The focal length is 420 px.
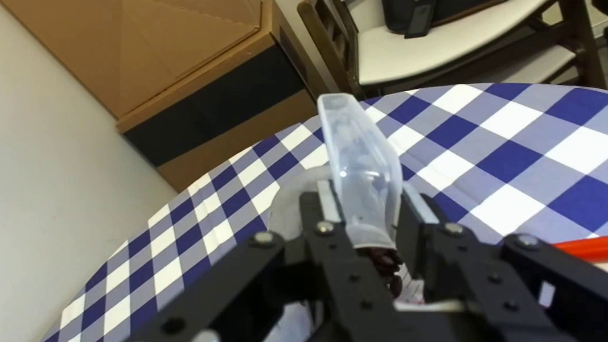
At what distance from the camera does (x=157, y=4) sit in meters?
1.03

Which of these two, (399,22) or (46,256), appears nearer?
(46,256)

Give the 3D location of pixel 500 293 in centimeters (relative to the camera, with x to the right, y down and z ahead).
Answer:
(4.4, 2.8, 9.7)

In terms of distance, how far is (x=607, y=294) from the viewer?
0.342 feet

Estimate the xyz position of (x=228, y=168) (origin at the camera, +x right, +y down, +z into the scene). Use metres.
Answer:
(-0.136, -0.005, 0.737)

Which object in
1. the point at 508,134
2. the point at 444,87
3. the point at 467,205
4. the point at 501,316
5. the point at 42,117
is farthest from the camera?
the point at 42,117

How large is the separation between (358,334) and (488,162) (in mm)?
406

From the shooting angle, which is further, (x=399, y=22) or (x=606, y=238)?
(x=399, y=22)

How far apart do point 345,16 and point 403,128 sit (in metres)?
0.89

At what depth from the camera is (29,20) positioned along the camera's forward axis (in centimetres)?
102.3

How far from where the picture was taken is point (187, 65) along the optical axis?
1130 mm

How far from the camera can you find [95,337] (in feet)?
1.96

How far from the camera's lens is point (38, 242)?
2.701 ft

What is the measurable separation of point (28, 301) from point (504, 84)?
85.9cm

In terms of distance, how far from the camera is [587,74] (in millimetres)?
987

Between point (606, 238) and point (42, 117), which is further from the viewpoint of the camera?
point (42, 117)

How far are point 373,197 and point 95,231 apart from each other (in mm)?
972

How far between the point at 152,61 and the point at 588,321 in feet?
3.83

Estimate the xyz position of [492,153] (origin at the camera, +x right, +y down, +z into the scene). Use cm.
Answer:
(19.8, -1.8, 44.8)

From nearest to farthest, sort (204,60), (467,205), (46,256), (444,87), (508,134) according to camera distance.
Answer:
1. (467,205)
2. (508,134)
3. (444,87)
4. (46,256)
5. (204,60)

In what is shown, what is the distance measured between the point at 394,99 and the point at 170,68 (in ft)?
2.43

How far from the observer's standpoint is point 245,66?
1104 mm

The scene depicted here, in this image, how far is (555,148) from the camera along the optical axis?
41.2cm
